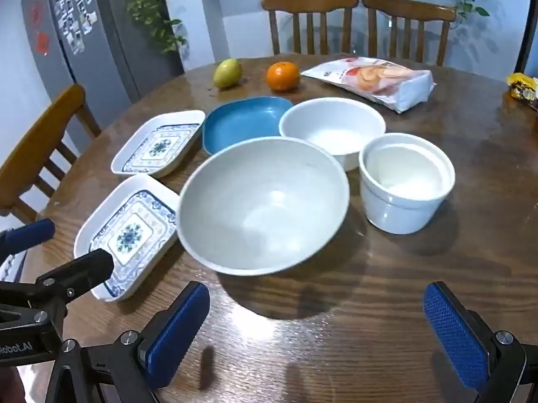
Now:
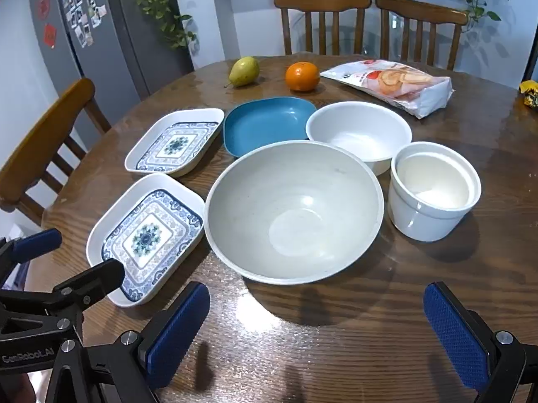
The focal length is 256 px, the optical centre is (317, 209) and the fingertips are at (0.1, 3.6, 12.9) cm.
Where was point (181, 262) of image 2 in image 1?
[160, 258]
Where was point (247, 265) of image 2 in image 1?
[215, 258]
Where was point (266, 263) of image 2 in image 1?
[237, 257]
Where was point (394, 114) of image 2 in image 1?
[370, 109]
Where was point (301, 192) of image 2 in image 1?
[273, 188]
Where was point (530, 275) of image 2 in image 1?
[516, 267]
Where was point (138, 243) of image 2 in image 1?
[121, 242]
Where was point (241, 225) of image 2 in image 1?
[213, 221]
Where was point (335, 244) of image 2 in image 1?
[301, 237]
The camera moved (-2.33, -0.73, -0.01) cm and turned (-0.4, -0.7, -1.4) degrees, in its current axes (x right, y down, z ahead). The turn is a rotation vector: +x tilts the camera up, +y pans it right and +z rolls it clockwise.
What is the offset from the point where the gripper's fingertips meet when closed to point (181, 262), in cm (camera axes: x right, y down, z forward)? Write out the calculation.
In image 1: (160, 258)
Lens distortion: too large to triangulate
Estimated depth: about 21.1 cm
Right of the camera: about -12.6 cm
Down from the camera: about 4.9 cm
Offset = (right, down, depth) - fingertips = (-12.6, 4.9, 21.1) - (0.1, 3.6, 12.9) = (-12.7, 1.3, 8.2) cm
Between the fingers? no
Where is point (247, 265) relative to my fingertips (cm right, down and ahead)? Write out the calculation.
In image 1: (215, 258)
Lens distortion: too large to triangulate
Estimated depth: about 18.0 cm
Right of the camera: about -5.1 cm
Down from the camera: about 4.1 cm
Offset = (right, down, depth) - fingertips = (-5.1, 4.1, 18.0) - (0.1, 3.6, 12.9) = (-5.2, 0.5, 5.1) cm
Between the fingers? no
